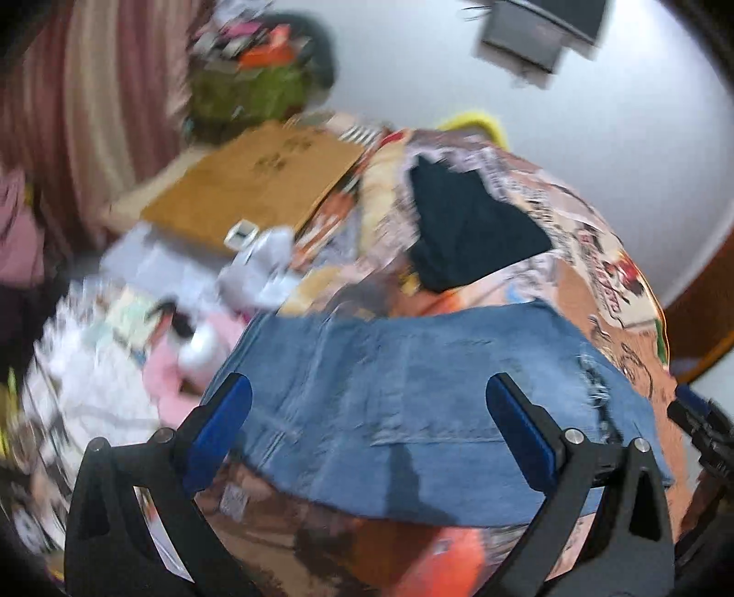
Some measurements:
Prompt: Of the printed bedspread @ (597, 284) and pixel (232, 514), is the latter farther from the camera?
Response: No

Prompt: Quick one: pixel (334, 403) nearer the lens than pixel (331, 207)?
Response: Yes

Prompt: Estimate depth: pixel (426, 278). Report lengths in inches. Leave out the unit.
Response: 16.2

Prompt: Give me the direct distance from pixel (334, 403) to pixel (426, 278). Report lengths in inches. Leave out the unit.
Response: 10.2

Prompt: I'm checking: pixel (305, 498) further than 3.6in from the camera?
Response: Yes

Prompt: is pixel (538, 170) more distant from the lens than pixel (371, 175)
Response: Yes

